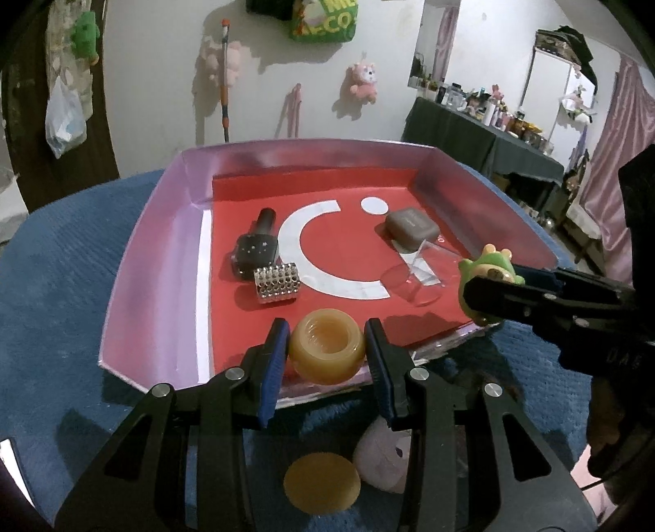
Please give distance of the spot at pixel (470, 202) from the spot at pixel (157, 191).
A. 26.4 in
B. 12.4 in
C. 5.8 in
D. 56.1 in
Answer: B. 12.4 in
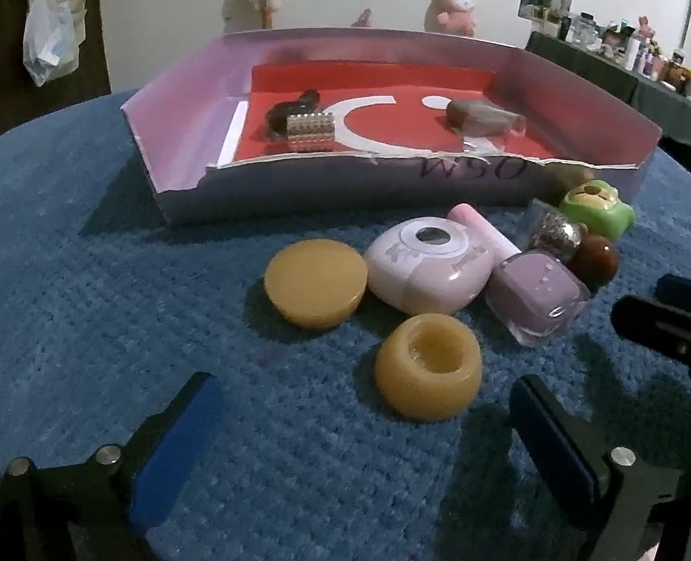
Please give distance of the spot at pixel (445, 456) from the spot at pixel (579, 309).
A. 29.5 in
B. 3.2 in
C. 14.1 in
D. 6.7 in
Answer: B. 3.2 in
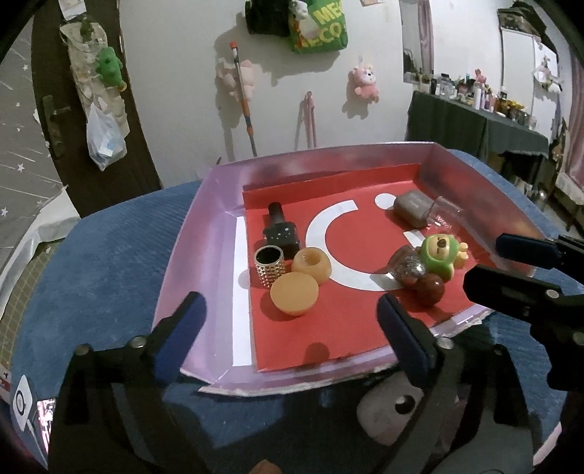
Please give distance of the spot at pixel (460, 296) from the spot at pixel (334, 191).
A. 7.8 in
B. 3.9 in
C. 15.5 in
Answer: A. 7.8 in
